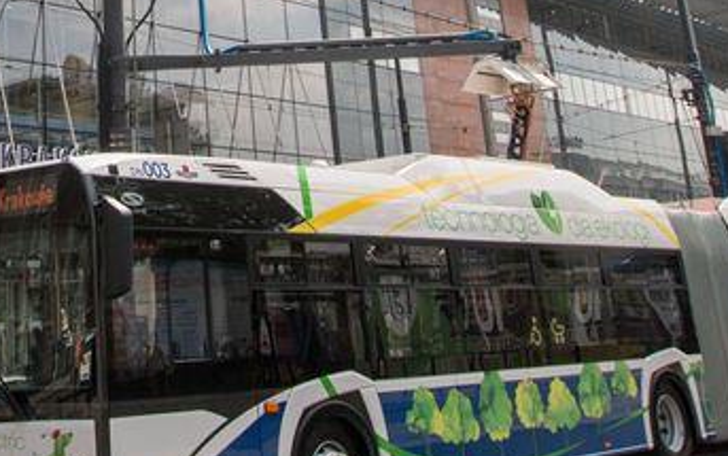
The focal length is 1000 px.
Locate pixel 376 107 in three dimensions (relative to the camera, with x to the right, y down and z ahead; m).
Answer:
(0.44, -4.32, 35.44)

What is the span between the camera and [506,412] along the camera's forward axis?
948 centimetres

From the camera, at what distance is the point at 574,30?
4490cm

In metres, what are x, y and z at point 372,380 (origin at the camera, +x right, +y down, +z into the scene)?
(0.06, 1.24, 8.32)

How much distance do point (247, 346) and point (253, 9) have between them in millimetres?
26883

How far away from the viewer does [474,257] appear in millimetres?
9571

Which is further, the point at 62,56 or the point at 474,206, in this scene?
the point at 62,56

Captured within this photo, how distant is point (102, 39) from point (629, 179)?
122 feet

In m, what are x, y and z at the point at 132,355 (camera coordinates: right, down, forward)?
(-1.56, 0.85, 6.71)

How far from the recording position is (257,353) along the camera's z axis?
7.51m

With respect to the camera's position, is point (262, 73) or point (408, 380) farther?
point (262, 73)

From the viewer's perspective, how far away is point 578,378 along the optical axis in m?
10.4

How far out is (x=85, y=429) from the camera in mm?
6471

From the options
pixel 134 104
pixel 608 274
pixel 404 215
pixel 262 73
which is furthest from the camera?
pixel 262 73

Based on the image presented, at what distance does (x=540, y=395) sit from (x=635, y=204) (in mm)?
3440

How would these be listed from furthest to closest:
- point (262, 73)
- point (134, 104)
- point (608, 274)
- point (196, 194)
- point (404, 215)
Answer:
point (262, 73) > point (134, 104) > point (608, 274) > point (404, 215) > point (196, 194)

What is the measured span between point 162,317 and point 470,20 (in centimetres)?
3026

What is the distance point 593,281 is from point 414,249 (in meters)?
2.84

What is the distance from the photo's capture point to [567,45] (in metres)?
44.2

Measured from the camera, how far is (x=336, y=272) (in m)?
8.27

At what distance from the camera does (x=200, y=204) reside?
7.45 metres

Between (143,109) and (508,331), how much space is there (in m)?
21.6
